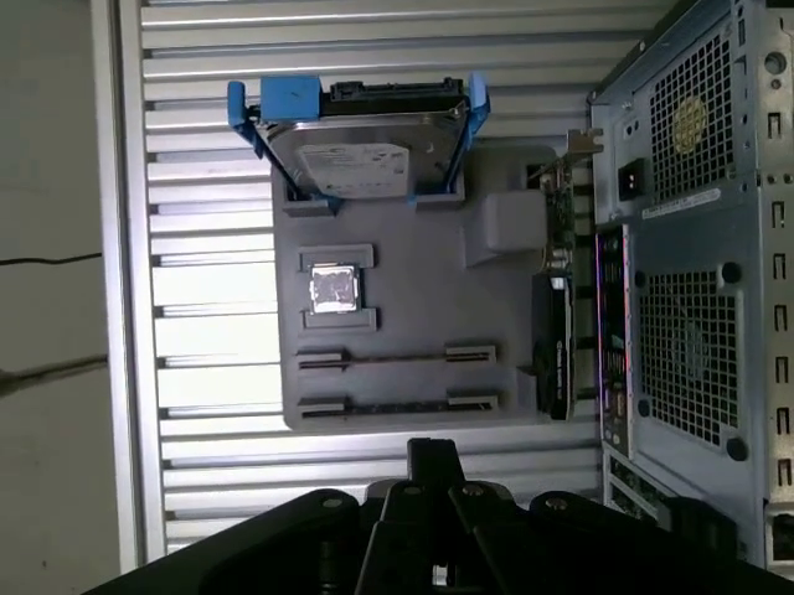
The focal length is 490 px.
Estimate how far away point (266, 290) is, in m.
0.375
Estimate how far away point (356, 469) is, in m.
0.378
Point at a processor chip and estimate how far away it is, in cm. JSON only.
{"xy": [335, 282], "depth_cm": 35.6}
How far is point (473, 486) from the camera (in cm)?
11.7
